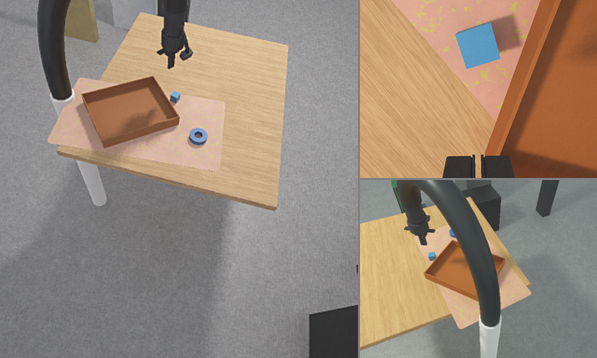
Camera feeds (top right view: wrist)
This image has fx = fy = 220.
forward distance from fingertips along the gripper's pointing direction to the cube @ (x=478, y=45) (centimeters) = 10
